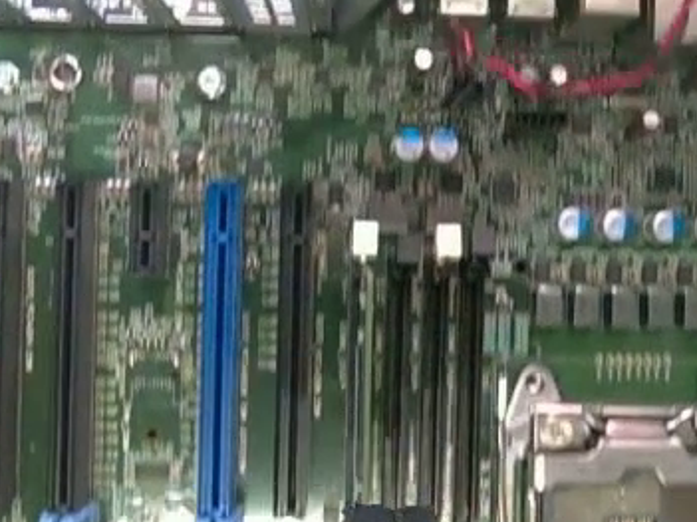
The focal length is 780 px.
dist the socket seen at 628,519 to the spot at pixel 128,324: 151 millimetres
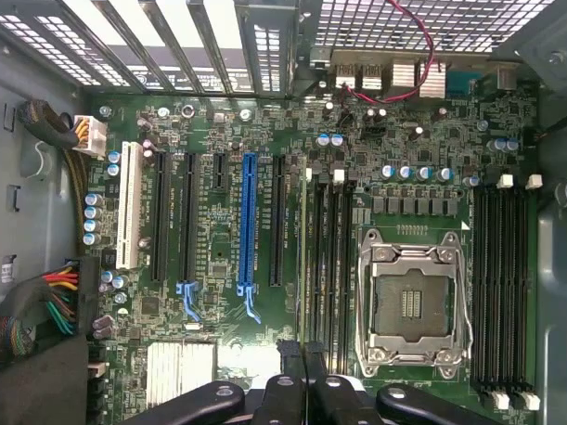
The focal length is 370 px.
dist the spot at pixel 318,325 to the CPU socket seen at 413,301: 68 millimetres
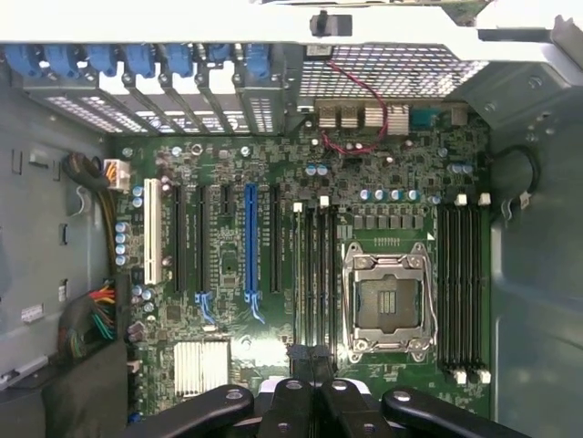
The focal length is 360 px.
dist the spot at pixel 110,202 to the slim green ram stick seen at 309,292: 182 millimetres
